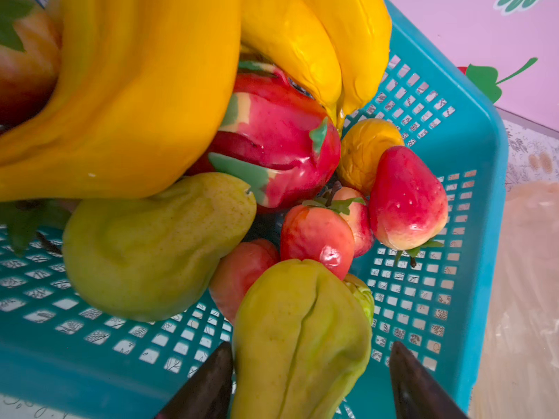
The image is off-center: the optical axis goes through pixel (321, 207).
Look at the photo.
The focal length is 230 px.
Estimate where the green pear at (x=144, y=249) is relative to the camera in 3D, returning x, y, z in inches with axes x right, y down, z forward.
[-2.9, 0.5, 4.0]
